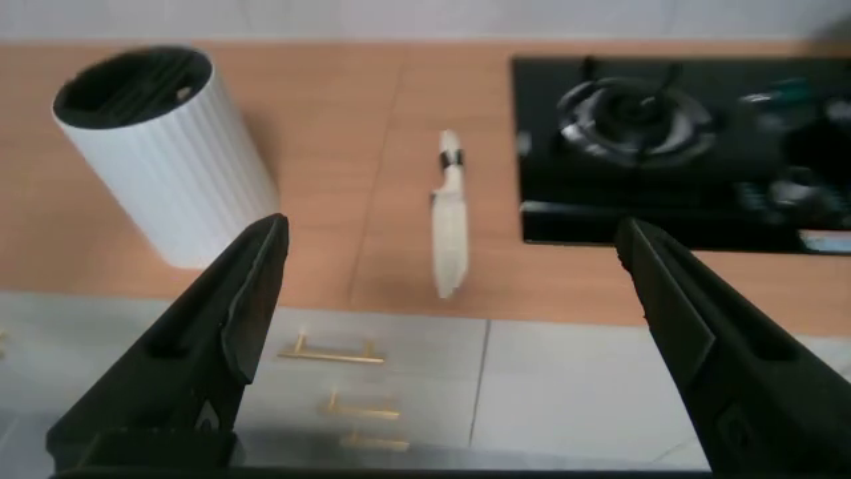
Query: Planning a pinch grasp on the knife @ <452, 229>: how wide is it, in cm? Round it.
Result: 4 cm
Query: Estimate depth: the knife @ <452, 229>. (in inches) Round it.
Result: 19 in
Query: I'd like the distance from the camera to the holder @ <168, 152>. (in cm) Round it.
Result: 39 cm
